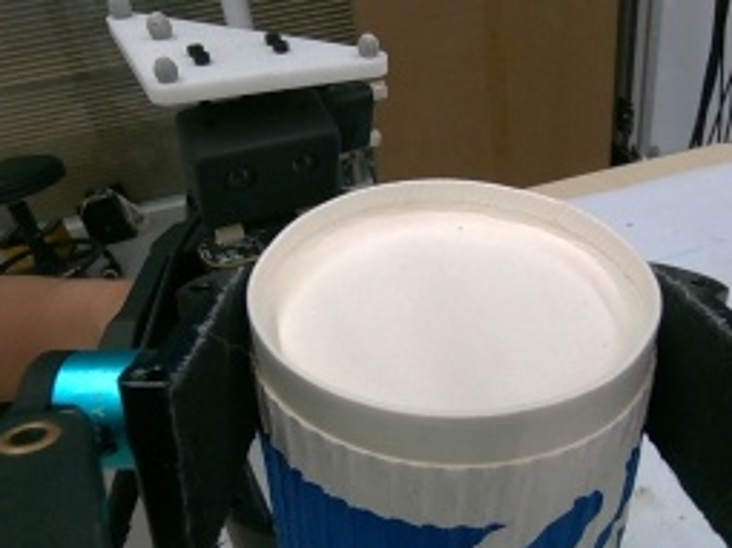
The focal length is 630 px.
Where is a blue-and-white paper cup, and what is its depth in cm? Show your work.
Location: (457, 308)
Edge pixels: (265, 434), (638, 434)
Apparent size = 638 - 265 = 373 px
Real size ≈ 5.3 cm
Distance = focal length × real size / apparent size = 630 × 5.3 / 373 = 9.0 cm
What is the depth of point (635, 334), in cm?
8.7
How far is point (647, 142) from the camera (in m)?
1.886
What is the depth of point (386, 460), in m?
0.077
